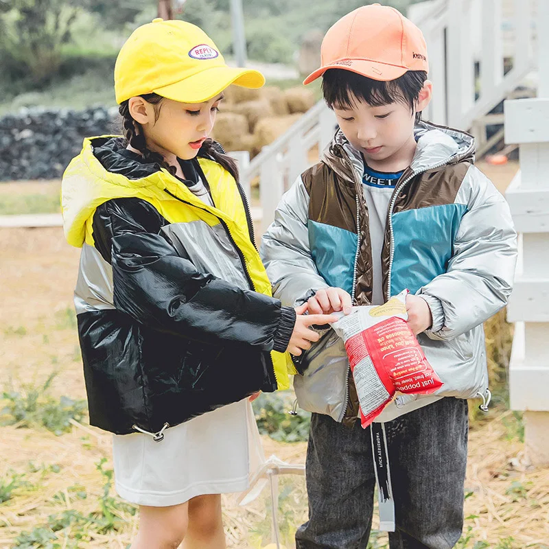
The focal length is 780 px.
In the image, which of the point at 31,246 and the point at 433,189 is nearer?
the point at 433,189

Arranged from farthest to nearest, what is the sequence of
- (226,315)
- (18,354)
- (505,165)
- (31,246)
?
(505,165) → (31,246) → (18,354) → (226,315)

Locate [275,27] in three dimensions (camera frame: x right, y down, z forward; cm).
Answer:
(4, -871, 2747)

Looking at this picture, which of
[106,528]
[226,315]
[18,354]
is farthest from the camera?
[18,354]

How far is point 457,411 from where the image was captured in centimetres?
211

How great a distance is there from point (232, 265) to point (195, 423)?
428mm

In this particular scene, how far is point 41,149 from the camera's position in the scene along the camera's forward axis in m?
15.8

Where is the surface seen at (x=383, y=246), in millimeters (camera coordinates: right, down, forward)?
(280, -71, 1999)

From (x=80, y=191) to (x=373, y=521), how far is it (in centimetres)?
176

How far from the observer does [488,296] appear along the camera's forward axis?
76.5 inches

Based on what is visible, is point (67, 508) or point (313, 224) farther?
point (67, 508)

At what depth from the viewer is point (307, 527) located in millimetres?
2225

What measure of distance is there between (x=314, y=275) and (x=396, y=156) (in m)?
0.39

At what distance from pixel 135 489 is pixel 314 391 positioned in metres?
0.53

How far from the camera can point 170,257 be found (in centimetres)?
187

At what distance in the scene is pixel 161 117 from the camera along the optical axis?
1.98 metres

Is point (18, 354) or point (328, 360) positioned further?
point (18, 354)

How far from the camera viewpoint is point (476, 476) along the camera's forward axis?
325cm

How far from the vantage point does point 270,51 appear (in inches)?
997

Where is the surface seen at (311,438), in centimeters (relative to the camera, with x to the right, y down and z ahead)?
(10, 47, 222)

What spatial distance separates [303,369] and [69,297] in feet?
17.2

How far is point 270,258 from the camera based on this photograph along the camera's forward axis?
2.14 meters

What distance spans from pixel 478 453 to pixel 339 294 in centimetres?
182
